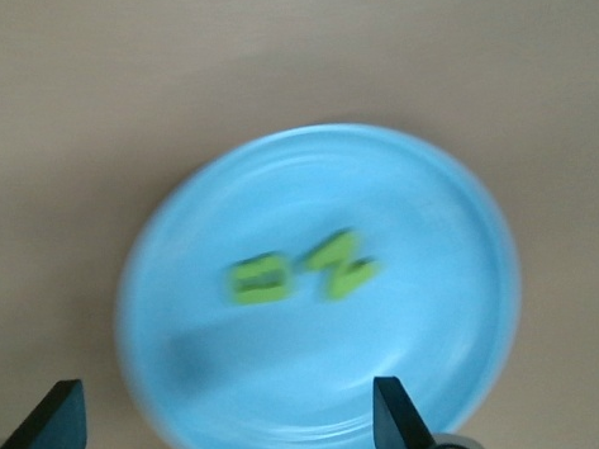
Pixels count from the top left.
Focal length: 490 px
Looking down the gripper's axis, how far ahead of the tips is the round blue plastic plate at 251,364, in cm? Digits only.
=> 9.9
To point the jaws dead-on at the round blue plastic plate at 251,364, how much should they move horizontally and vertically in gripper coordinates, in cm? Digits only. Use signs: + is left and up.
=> (-0.6, -3.6)
